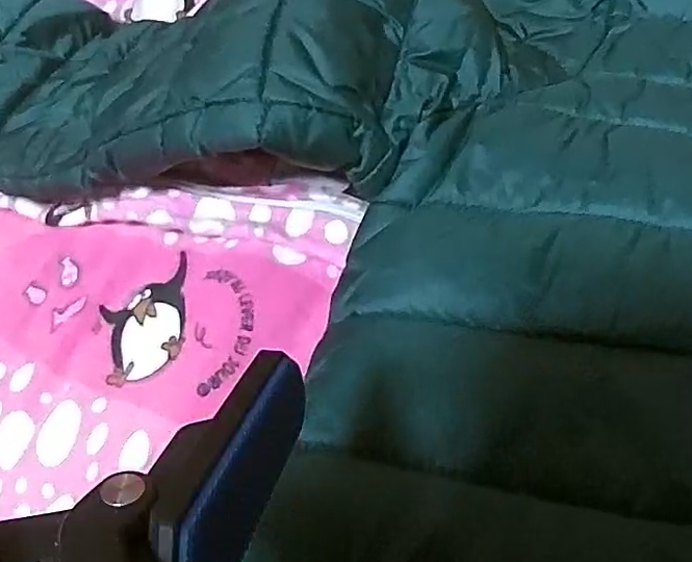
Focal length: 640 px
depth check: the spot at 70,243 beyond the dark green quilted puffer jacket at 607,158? Yes
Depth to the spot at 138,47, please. 32.9 cm
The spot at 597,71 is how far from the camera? 24.9 cm
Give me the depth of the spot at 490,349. 17.2 cm
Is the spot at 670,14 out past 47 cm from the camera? No
